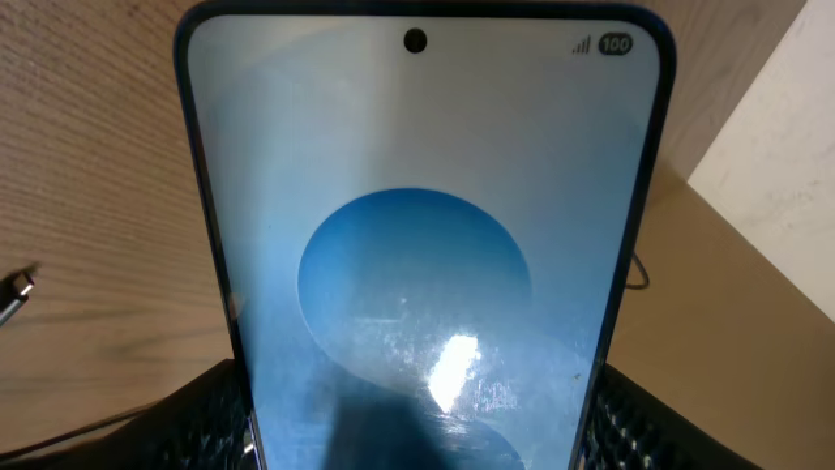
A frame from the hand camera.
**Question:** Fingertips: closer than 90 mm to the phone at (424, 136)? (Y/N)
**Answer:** Y.

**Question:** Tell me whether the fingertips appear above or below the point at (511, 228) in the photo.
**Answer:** Below.

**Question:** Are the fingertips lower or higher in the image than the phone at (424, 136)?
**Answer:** Lower.

